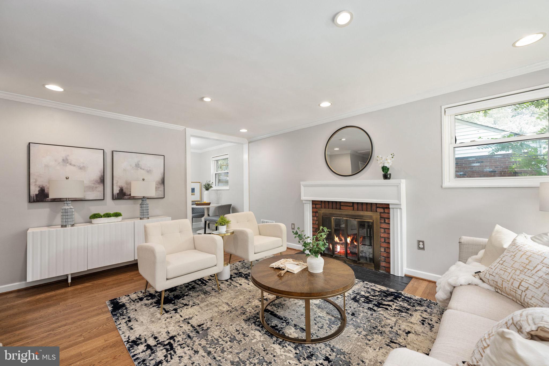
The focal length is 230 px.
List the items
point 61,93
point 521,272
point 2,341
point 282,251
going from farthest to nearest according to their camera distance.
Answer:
point 282,251, point 61,93, point 2,341, point 521,272

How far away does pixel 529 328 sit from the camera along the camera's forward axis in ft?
2.42

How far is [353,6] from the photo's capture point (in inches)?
60.3

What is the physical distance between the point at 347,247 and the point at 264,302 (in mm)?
1826

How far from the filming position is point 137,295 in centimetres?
267

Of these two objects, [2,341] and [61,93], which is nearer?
[2,341]

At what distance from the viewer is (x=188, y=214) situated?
447cm

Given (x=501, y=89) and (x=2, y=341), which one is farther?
(x=501, y=89)

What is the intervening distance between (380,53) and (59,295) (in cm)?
432

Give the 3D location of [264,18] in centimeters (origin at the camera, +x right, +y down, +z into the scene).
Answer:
(-7, -116, 163)

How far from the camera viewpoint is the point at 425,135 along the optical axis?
2.98 meters

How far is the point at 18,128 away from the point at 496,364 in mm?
4639

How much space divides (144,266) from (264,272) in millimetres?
1343

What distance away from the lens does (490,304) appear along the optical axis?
1.44 metres

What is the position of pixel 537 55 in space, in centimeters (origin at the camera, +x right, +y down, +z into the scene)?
(243, -118, 215)

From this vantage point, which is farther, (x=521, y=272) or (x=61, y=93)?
(x=61, y=93)

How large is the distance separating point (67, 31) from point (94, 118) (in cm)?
210

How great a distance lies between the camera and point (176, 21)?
1647mm

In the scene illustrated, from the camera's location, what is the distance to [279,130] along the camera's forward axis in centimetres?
477

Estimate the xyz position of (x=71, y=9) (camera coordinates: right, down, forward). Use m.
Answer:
(-1.33, -1.13, 1.52)

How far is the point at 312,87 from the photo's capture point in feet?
9.05

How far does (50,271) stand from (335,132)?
4395mm

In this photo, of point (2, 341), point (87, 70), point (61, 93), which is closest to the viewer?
point (2, 341)
